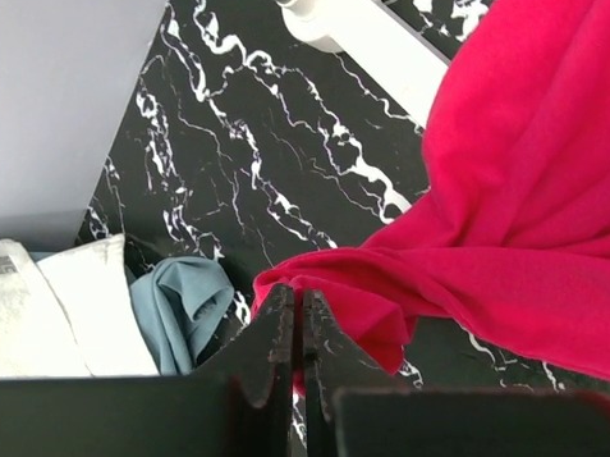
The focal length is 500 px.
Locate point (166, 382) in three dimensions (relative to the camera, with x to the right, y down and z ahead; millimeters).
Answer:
(-12, 13, 42)

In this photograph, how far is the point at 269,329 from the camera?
4.21 inches

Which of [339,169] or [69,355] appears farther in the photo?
[69,355]

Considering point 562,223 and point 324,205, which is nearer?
point 562,223

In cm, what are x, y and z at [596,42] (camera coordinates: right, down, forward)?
(11.4, -7.3, 19.3)

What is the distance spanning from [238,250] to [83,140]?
24.0cm

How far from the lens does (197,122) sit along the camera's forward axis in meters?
0.416

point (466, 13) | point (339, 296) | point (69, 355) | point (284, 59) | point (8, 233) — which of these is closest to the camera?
point (339, 296)

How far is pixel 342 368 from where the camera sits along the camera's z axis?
86 millimetres

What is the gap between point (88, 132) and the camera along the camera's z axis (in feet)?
1.652

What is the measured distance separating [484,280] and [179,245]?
29.1 cm

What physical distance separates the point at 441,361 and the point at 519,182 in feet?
0.338

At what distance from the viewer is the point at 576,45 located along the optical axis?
0.198 metres

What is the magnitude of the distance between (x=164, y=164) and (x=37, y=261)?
17.0cm

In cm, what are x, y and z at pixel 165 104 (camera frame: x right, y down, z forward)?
(-12.6, -11.2, 45.2)

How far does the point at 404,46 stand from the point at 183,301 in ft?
0.807

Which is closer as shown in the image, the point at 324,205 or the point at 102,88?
the point at 324,205

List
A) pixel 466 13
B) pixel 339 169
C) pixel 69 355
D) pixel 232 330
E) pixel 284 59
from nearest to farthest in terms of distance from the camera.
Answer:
1. pixel 466 13
2. pixel 339 169
3. pixel 284 59
4. pixel 232 330
5. pixel 69 355

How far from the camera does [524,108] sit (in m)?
0.214

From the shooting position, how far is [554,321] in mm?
208

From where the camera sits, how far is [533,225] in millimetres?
215

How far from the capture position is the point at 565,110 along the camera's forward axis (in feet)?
0.662

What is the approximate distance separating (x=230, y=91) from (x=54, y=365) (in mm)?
281
